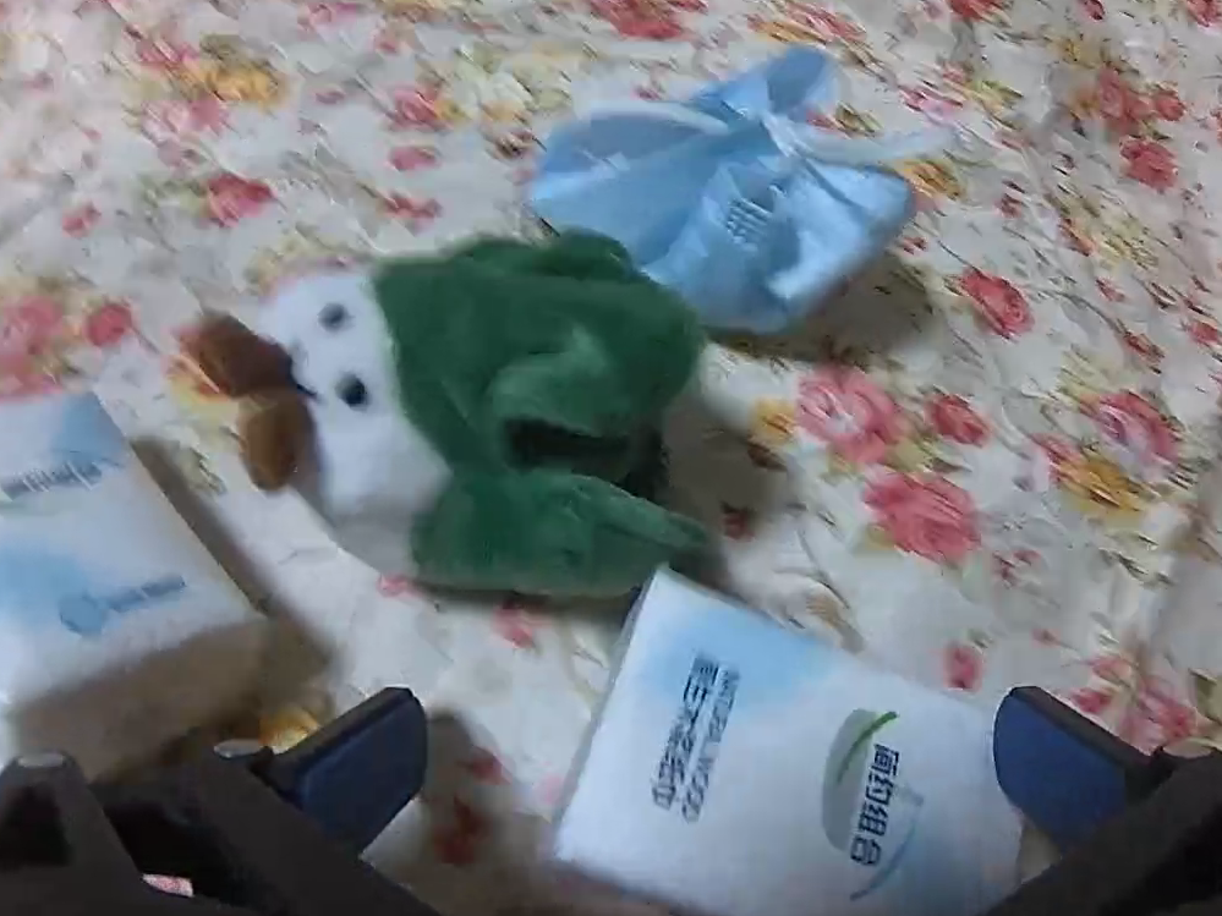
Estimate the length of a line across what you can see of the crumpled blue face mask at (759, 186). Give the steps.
True span ≈ 6.4 cm
Edge pixels: (627, 104), (875, 258)
Span in the image = √((875 − 627)² + (258 − 104)²) = 292 px
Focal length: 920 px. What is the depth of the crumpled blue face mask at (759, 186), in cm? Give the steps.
Depth = focal length × true span / span in the image = 920 × 6.4 / 292 = 20.2 cm
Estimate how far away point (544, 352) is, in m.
0.144
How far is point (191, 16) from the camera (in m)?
0.264
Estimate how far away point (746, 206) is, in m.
0.185
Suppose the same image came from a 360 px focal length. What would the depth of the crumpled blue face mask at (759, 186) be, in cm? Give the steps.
Depth = focal length × true span / span in the image = 360 × 6.4 / 292 = 7.9 cm
